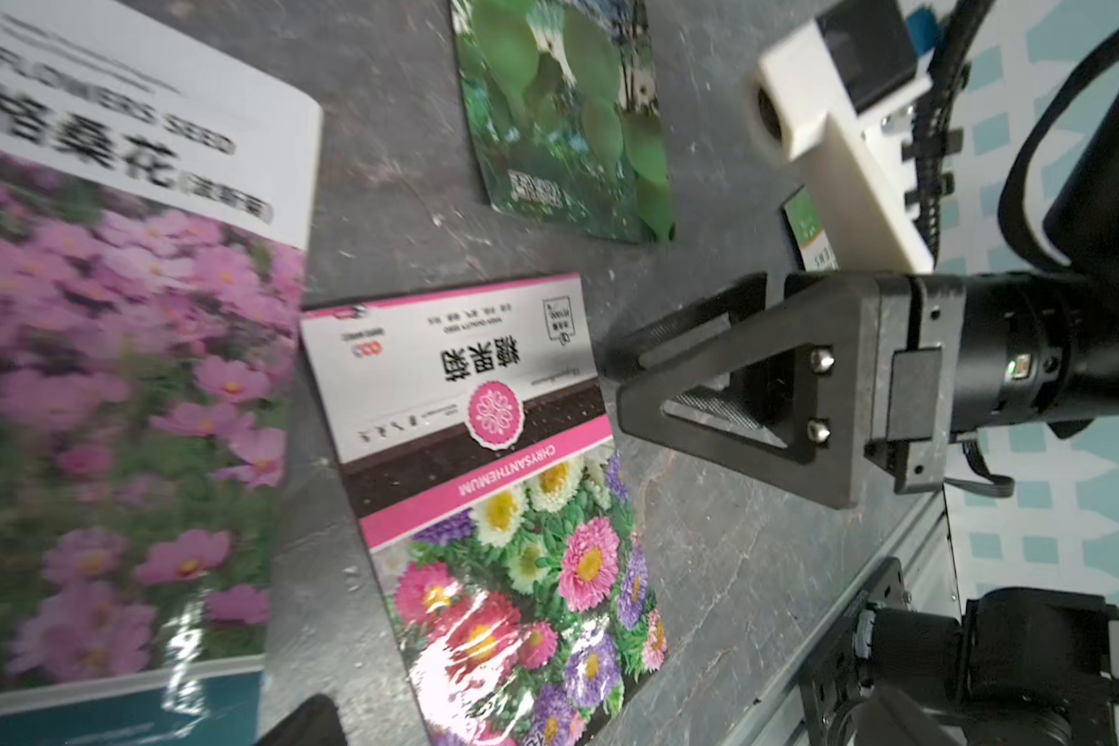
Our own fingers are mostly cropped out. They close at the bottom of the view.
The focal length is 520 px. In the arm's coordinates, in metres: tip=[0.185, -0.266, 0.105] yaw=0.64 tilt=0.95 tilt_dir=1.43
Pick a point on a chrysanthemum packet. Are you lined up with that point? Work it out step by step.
Chrysanthemum packet: pixel (492, 501)
Spot straight below the gripper: (390, 644)
Offset right in the picture ≈ 0.034 m
Offset up in the picture ≈ 0.043 m
Picture right, in the arm's axes = (cos(yaw), sin(yaw)) = (cos(0.64), sin(0.64)) = (0.802, 0.597)
Picture up, in the arm's axes = (-sin(yaw), cos(yaw)) = (-0.597, 0.802)
Move = offset right · picture right + offset up · picture up = 0.034 · (0.802, 0.597) + 0.043 · (-0.597, 0.802) = (0.002, 0.055) m
New position = tip + move = (0.185, -0.266) + (0.002, 0.055) = (0.187, -0.211) m
Length of the move = √(0.002² + 0.055²) = 0.055 m
Lined up (within 0.02 m)? 0.055 ≥ 0.02, so no
